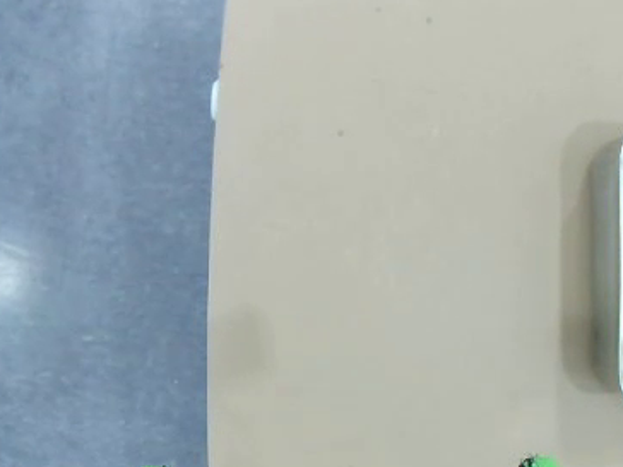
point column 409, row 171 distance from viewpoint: 387 millimeters
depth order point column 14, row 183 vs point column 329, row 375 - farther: point column 14, row 183
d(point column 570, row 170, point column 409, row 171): 113 millimeters
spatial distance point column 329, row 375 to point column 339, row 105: 170 millimeters
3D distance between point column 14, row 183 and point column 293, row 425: 1120 millimeters
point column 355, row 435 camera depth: 384 millimeters
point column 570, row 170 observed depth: 394 millimeters
